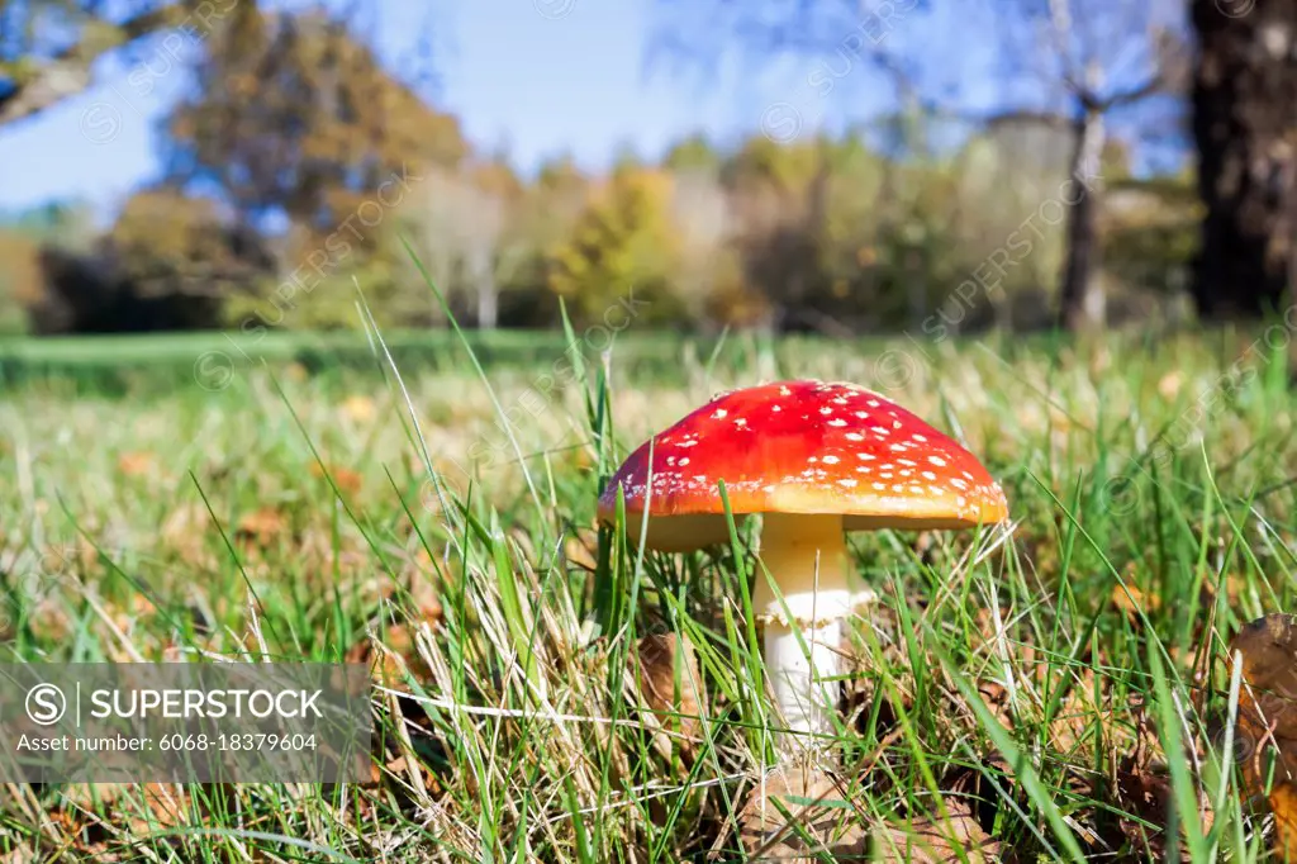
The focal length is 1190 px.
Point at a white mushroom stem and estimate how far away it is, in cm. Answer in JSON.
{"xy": [807, 616], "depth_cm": 38.2}
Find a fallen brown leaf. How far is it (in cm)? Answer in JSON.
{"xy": [671, 694], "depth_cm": 35.5}
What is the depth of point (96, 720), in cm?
38.3
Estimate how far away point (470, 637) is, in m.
0.34
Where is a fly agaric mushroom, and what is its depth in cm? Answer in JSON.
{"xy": [802, 506], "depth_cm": 32.8}
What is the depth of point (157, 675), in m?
0.39
